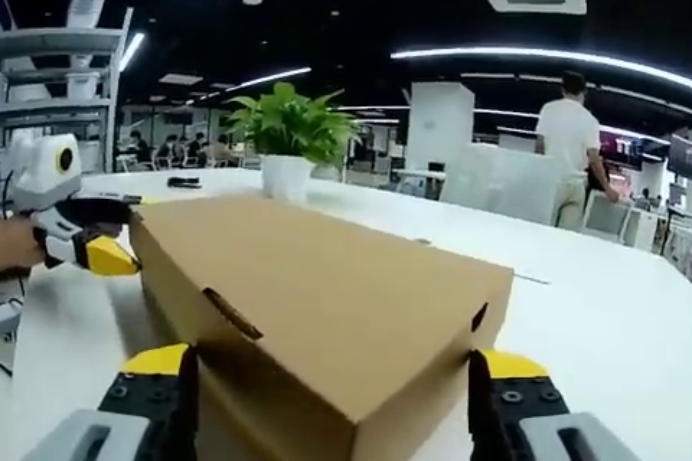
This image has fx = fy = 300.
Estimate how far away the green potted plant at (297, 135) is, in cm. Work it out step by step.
Actual size: about 25.6 cm
Endpoints: (260, 155), (342, 113)
Size in the image = sqrt((342 - 260)^2 + (155 - 113)^2) = 92 px
Depth = focal length * actual size / size in the image = 300 * 25.6 / 92 = 83.5 cm
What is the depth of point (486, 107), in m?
5.041
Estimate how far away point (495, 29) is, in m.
2.553
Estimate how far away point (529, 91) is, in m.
4.266
